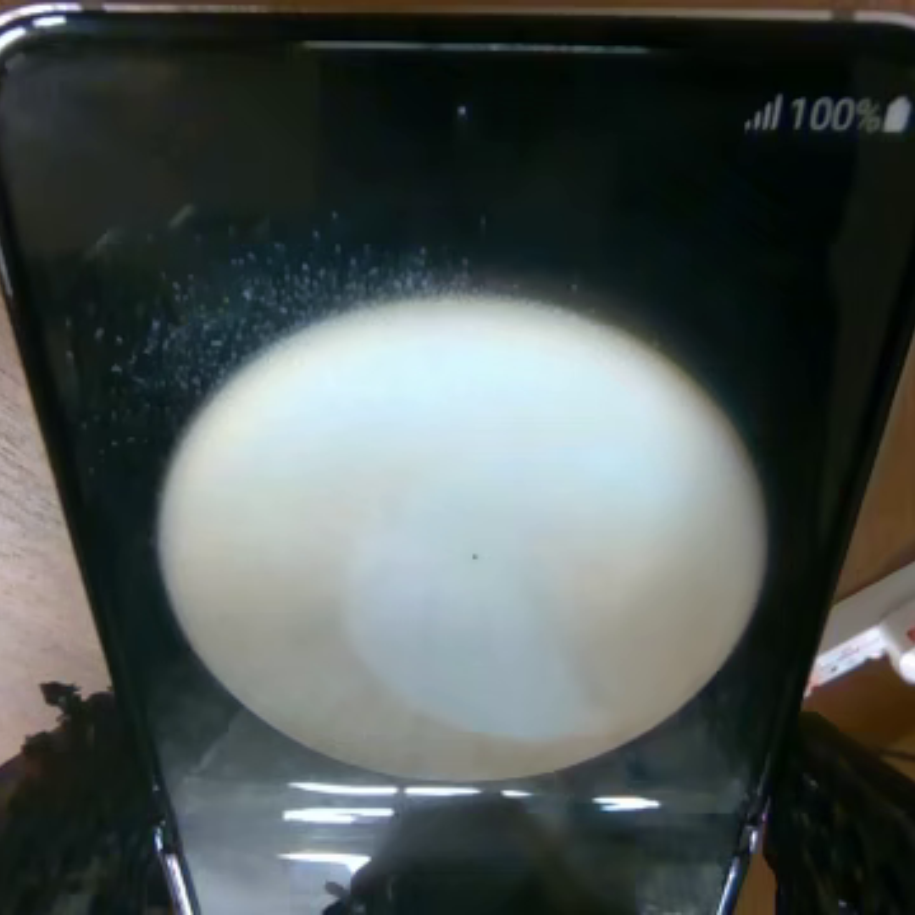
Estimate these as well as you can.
1. Operator check: the phone @ column 672, row 174 left or right of TCP?
right
2. how far up or down should you move the gripper, in its own frame, to line up on the phone @ column 672, row 174?
up by 6.4 centimetres
